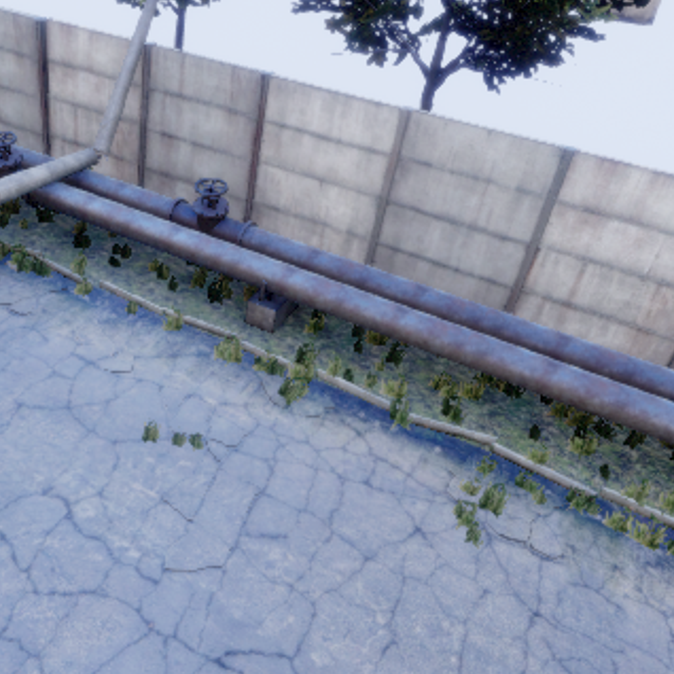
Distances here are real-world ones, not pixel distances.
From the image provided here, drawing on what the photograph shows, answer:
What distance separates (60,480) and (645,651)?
730cm

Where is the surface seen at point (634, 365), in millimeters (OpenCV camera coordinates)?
(4543, 374, 11491)

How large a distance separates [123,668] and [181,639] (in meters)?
0.66

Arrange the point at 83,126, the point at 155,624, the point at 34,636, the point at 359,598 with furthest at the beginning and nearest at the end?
1. the point at 83,126
2. the point at 359,598
3. the point at 155,624
4. the point at 34,636

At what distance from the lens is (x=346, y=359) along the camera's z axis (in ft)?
40.1

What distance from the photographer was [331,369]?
11474 mm

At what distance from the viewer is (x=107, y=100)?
14.7 m

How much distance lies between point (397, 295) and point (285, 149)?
412cm

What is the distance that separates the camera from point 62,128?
15.5 m

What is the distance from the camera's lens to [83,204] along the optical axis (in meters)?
12.6

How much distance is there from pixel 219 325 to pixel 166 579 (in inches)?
207

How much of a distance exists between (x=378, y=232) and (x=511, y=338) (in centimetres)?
364

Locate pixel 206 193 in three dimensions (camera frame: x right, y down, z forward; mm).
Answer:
(-2467, -2704, 12318)

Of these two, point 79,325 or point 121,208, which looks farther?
point 121,208

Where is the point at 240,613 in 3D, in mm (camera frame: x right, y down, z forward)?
(-1131, 3073, 7867)

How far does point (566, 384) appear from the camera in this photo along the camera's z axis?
1088 cm

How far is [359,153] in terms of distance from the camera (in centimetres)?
1330

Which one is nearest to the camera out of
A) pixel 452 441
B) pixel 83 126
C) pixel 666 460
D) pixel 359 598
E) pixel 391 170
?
pixel 359 598

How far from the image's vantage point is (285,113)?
527 inches

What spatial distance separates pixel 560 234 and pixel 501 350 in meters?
3.08

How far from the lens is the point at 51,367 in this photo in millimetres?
10387

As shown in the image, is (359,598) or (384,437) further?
(384,437)

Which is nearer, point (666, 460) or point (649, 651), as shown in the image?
point (649, 651)
